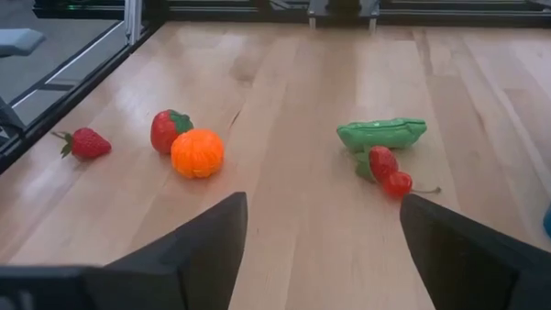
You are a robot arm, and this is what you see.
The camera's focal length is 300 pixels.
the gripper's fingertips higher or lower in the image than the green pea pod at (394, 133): Lower.
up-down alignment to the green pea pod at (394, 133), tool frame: 2.2 centimetres down.
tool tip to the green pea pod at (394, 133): 22.3 centimetres.
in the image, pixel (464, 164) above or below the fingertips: Above.
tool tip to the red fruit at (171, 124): 25.2 centimetres.
